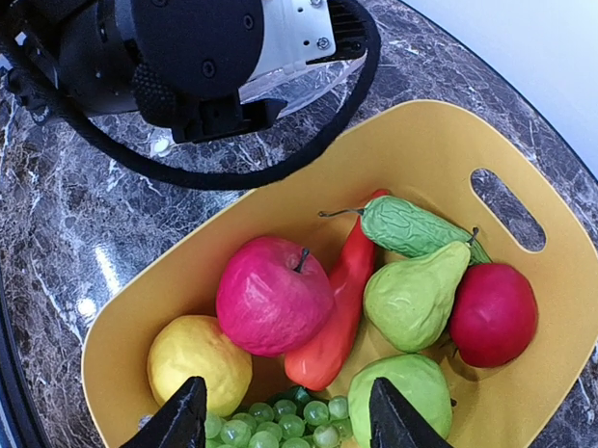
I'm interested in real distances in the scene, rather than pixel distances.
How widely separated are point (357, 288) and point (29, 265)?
360mm

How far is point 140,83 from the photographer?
0.257 feet

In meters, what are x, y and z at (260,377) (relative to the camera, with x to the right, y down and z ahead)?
(-0.029, 0.120, 0.240)

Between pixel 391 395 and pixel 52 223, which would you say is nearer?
pixel 391 395

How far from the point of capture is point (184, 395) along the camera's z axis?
7.7cm

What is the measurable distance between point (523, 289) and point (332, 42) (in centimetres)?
21.4

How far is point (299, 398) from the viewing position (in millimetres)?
223

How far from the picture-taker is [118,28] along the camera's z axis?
6.9 cm

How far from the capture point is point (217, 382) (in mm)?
183

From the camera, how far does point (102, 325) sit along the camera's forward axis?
6.26 inches

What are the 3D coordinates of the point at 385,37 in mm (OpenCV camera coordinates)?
(124, -263, 406)

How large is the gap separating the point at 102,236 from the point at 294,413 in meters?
0.26

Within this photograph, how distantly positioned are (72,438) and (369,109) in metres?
0.47

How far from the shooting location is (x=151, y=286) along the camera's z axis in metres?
0.18

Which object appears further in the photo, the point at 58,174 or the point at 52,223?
the point at 58,174

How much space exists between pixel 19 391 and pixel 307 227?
0.36 meters

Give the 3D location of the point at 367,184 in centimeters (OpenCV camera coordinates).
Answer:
(5.6, -3.2, 26.4)

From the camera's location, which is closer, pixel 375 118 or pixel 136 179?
pixel 375 118

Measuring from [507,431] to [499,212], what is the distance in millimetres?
215

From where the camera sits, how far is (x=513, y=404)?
176 mm

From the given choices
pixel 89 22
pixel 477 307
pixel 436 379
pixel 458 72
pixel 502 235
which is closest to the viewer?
pixel 89 22

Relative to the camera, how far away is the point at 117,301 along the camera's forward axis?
0.16 metres

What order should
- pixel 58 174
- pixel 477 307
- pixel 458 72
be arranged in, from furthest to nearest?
1. pixel 458 72
2. pixel 58 174
3. pixel 477 307
